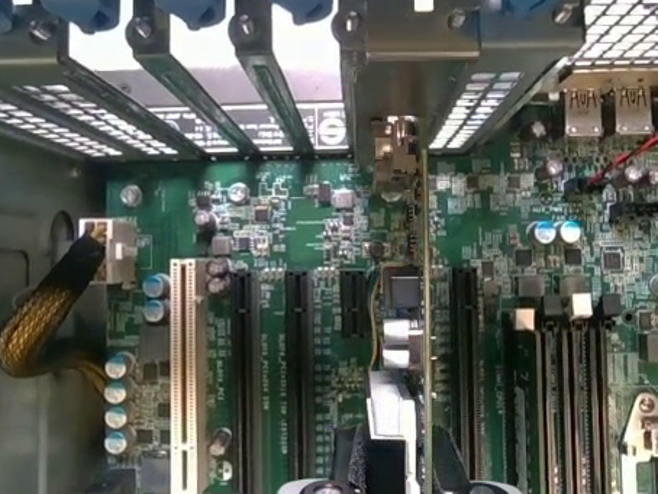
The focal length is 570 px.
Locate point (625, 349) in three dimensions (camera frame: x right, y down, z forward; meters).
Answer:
(0.111, 0.039, 0.211)

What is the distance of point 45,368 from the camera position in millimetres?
182

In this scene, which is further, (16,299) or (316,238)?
(316,238)

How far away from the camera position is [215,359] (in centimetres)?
21.9

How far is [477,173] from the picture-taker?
21.6 centimetres

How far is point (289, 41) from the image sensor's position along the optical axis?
4.42 inches

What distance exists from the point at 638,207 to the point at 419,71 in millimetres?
129

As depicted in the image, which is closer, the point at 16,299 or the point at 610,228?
the point at 16,299

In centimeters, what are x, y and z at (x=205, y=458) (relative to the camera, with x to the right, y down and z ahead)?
(-4.6, 7.8, 21.3)

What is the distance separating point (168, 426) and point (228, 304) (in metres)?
0.051

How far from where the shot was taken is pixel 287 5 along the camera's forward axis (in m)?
0.101

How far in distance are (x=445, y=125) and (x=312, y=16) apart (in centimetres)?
7.4

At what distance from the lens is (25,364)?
159mm

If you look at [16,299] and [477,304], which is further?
[477,304]

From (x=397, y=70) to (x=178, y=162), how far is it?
0.423 feet

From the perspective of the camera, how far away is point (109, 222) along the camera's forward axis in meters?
0.200

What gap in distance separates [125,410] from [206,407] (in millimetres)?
30

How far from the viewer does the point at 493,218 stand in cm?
21.5

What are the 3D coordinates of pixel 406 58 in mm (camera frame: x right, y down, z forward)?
(15, -37, 111)

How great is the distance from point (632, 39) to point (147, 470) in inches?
8.56

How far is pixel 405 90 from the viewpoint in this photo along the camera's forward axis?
5.12 inches
